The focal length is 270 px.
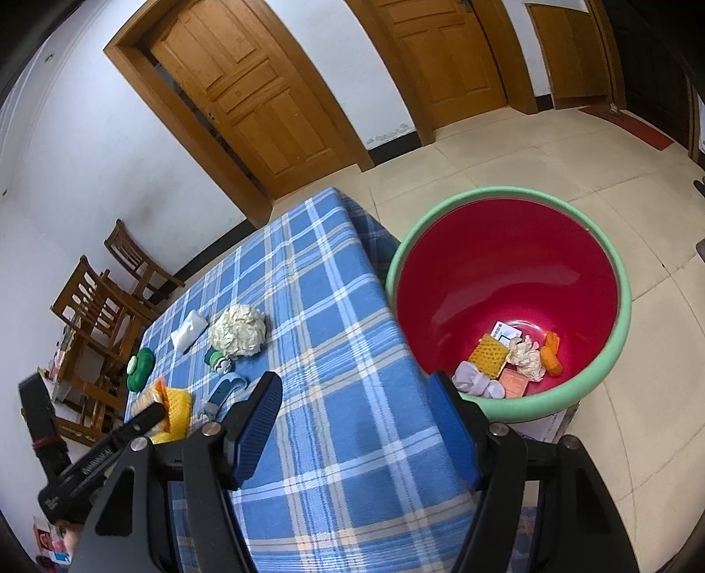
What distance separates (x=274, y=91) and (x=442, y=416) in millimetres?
2004

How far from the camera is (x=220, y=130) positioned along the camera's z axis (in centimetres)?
153.9

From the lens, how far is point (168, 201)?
1.588m

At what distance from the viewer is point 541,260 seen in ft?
0.942

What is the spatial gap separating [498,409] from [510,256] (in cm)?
24.1

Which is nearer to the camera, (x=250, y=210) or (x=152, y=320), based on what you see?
(x=152, y=320)

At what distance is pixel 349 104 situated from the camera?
1285 mm

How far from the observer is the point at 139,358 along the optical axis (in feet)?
1.297

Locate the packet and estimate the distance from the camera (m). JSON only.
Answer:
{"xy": [176, 403], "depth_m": 0.273}

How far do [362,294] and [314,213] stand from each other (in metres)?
0.205

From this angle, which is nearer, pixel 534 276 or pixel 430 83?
pixel 534 276

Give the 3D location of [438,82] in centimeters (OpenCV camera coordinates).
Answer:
(58.7, -154.4, 131.6)

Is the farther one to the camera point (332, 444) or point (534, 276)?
point (534, 276)

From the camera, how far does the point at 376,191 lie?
142.9cm

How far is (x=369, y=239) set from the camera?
482 millimetres

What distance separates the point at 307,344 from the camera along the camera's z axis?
0.242 meters

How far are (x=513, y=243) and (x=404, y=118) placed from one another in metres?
1.539

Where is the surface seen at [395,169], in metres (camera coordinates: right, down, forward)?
(0.257, -0.839, 1.489)
